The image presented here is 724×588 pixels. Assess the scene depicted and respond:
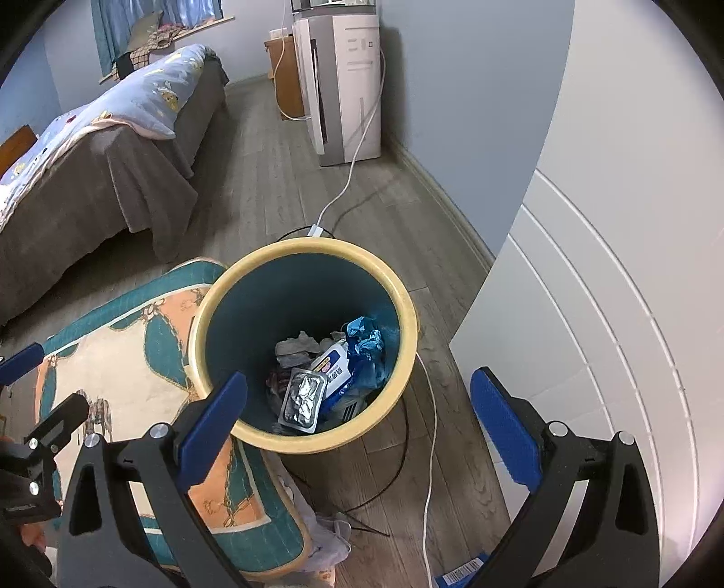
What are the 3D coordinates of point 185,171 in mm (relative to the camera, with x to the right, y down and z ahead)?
(-610, -441, 773)

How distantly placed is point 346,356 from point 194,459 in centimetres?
35.0

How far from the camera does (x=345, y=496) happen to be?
0.39m

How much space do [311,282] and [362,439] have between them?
288mm

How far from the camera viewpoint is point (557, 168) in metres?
0.17

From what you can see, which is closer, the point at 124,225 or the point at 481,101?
the point at 481,101

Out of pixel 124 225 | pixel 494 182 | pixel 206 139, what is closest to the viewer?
pixel 494 182

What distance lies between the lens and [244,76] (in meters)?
2.04

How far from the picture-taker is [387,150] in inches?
37.43

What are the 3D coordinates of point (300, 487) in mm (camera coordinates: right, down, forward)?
(-100, 332, 393)

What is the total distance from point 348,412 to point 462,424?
0.21 meters

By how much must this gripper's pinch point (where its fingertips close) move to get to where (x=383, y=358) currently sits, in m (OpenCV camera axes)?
(0.037, 0.057, 0.279)

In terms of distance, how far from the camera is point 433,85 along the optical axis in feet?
1.76

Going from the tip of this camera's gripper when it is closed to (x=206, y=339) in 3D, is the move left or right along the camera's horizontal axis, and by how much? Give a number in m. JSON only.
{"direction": "left", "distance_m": 0.178}

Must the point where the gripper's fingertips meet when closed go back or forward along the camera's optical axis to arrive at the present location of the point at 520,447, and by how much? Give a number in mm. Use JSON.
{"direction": "back", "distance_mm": 66}

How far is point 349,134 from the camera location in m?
0.84

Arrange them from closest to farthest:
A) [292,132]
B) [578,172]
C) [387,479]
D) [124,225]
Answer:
[578,172]
[387,479]
[124,225]
[292,132]

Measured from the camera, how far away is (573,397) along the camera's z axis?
205 millimetres

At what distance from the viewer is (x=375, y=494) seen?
0.39 metres

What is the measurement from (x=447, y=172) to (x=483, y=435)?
0.62 m

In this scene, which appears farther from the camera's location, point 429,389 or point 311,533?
point 429,389

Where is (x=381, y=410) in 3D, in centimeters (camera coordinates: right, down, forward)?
(2.1, 10.1, 23.2)

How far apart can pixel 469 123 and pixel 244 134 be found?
1.22 m

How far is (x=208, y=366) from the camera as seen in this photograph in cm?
27.3

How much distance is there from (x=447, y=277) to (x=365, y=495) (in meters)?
0.50

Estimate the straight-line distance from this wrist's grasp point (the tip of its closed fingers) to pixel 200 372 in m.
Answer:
0.22

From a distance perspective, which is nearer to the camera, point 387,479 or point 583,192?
point 583,192
